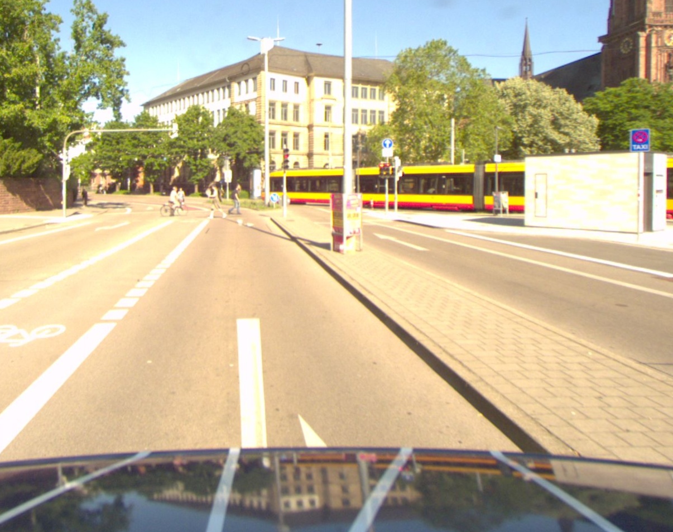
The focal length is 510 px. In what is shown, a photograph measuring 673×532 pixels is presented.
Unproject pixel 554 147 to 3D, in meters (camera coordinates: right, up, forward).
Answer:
(28.15, 16.32, 73.72)

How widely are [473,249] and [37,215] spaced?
26.4m

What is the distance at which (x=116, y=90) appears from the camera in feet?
101

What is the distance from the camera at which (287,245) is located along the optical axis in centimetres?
1459

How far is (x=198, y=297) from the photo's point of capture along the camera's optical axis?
25.6 ft

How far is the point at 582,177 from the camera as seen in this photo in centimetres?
2036

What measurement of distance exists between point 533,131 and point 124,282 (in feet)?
226

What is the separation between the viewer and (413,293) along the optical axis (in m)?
7.70

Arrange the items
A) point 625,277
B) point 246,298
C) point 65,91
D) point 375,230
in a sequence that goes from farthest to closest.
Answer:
point 65,91 > point 375,230 > point 625,277 > point 246,298

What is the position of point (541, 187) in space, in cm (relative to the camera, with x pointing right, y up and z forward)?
(760, 314, 2134)

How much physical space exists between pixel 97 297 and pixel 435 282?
568 centimetres

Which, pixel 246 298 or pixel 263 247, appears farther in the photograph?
pixel 263 247

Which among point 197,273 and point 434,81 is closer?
point 197,273

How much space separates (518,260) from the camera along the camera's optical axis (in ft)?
42.7

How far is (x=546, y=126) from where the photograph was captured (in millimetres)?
70679

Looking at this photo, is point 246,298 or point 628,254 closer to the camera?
point 246,298

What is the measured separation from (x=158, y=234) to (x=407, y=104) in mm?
56304

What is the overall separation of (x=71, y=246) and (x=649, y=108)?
300 ft

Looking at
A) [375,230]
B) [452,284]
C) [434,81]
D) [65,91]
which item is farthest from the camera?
[434,81]

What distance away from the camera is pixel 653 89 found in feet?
280

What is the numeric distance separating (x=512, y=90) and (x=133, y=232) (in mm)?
63348

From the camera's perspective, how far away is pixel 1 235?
17.7 m

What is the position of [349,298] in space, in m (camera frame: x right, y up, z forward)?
(0.10, -0.44, 7.55)
